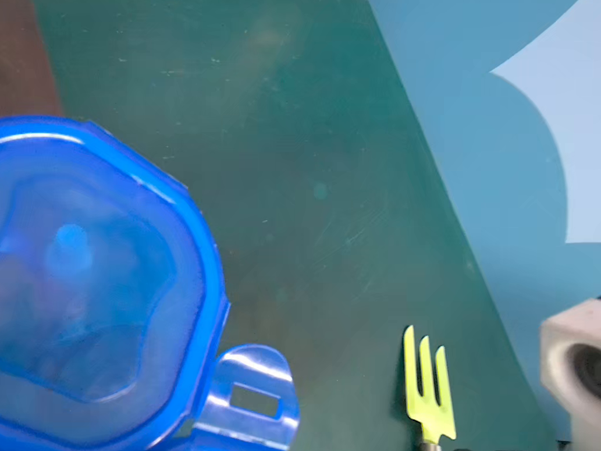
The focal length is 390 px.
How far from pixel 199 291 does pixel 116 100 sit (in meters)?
0.217

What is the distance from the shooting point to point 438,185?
0.548 meters

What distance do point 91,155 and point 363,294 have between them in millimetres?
324

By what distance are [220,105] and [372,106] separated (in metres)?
0.221

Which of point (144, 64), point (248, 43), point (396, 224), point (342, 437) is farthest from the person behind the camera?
point (396, 224)

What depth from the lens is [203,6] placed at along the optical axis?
0.351m

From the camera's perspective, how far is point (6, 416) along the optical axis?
0.216 feet

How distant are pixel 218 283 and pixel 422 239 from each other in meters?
0.412

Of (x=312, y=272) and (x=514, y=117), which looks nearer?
(x=312, y=272)

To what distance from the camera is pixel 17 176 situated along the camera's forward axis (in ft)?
0.260

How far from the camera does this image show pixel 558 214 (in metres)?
0.525

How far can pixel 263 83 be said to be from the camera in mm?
376

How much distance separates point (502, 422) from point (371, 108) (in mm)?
362

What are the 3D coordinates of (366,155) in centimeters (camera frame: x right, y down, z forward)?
(6.5, -6.7, 45.7)

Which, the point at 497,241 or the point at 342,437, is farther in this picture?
the point at 497,241

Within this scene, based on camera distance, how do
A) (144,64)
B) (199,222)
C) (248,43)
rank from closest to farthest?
(199,222) < (144,64) < (248,43)

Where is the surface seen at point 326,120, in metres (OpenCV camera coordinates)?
(0.022, -0.096, 0.425)

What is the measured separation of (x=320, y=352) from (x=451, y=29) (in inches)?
16.20

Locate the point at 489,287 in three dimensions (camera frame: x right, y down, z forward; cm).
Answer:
(23.0, 7.8, 55.9)

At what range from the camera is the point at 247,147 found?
338 mm

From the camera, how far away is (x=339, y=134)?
1.426ft

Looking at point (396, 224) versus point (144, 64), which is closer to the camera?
point (144, 64)

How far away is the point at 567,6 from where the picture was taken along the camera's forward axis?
492mm
